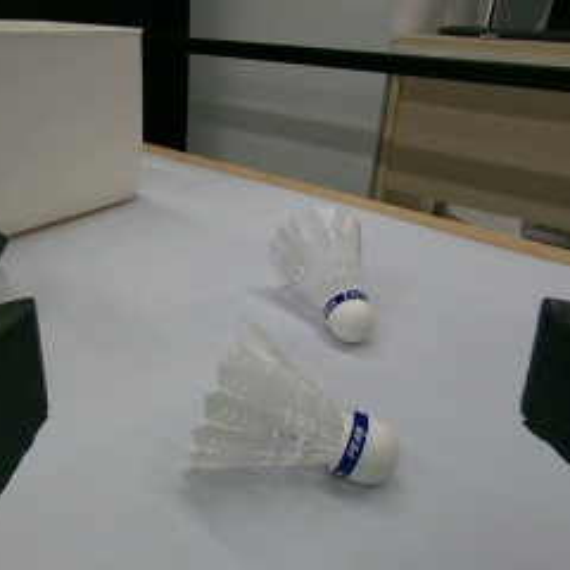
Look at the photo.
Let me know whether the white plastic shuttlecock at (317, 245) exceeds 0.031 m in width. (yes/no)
yes
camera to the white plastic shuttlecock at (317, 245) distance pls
around 30.6 cm
